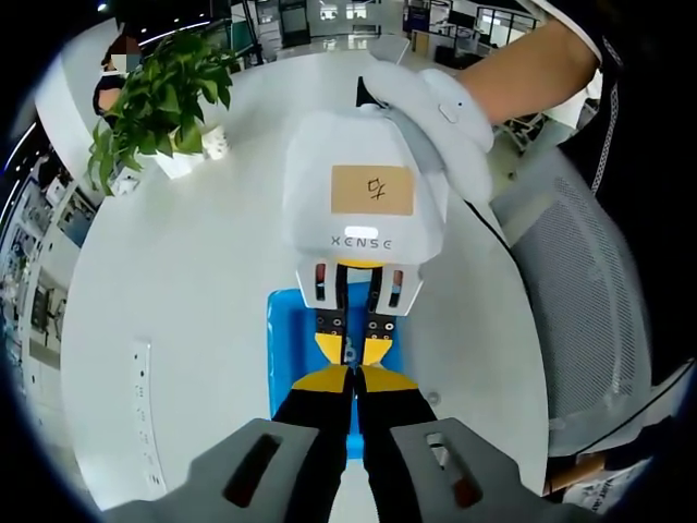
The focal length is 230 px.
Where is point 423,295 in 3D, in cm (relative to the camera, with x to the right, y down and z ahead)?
(8.5, 4.0, 26.7)

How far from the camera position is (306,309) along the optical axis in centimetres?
26.0

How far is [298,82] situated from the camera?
2.171 ft

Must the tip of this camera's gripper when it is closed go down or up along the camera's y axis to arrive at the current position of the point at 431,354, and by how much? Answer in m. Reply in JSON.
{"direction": "down", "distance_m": 0.045}

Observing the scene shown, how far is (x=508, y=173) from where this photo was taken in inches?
56.97

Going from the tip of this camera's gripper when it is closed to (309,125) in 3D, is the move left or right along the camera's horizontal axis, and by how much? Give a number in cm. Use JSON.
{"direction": "left", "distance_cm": 2.0}

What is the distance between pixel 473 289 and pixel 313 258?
0.22m

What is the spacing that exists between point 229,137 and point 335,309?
1.877 ft

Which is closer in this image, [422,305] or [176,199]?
[422,305]

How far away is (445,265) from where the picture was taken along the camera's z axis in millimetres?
286

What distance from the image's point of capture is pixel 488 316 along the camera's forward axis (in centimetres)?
24.9

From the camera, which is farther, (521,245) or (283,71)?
(283,71)

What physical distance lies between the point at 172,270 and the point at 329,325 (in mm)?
313

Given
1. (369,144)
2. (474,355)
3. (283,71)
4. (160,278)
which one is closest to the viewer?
(369,144)

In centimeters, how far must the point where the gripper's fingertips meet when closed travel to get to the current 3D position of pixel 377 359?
6.0

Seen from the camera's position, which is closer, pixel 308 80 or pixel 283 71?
pixel 308 80

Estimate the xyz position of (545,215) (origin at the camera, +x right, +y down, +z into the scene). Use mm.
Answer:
(310, -76, 269)

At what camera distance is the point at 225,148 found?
0.42 m

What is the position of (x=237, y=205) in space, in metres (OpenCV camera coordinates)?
(-0.197, -0.098, 0.350)

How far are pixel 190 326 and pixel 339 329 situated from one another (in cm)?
23.8

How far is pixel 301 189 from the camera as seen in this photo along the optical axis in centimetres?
7.2

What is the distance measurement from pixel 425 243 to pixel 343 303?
0.324 feet

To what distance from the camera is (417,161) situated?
68 mm

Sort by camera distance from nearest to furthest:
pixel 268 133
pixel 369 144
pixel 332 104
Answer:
pixel 369 144
pixel 268 133
pixel 332 104

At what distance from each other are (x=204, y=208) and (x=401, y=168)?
0.42 meters

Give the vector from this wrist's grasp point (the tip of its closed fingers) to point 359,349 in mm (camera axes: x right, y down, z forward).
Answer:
(4, 36, 122)

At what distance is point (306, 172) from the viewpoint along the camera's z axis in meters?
0.07
